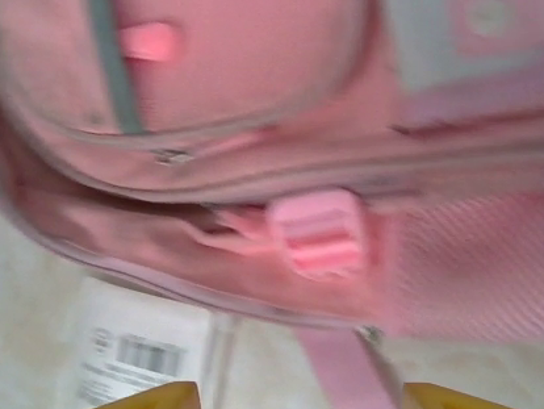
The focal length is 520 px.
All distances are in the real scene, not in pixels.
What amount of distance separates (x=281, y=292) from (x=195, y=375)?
0.258 ft

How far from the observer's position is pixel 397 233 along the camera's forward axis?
179 millimetres

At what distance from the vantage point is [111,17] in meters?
0.199

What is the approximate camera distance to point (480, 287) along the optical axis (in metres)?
0.170

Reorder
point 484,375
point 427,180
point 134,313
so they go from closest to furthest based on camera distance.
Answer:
point 427,180, point 484,375, point 134,313

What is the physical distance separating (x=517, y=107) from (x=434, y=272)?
6.1 centimetres

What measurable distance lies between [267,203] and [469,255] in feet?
0.246

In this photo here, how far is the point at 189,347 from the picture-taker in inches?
9.78

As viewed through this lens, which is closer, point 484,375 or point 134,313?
point 484,375

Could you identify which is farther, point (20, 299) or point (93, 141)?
point (20, 299)

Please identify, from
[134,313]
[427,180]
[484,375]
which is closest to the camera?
[427,180]

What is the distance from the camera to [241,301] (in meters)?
0.202

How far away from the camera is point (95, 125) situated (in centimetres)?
20.5

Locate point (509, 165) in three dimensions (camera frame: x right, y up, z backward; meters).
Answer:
(0.076, 0.013, -0.162)

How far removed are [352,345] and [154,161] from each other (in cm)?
11.8

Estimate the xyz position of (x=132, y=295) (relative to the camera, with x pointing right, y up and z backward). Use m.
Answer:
(-0.071, -0.046, -0.264)

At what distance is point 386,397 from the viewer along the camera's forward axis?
22.5cm

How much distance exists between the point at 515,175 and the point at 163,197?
0.437ft

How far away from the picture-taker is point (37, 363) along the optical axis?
11.14 inches

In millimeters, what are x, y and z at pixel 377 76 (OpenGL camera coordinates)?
(36, 43, -175)

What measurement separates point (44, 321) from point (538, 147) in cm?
25.4

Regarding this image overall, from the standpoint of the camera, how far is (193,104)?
19.3 cm

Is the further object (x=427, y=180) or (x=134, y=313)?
(x=134, y=313)
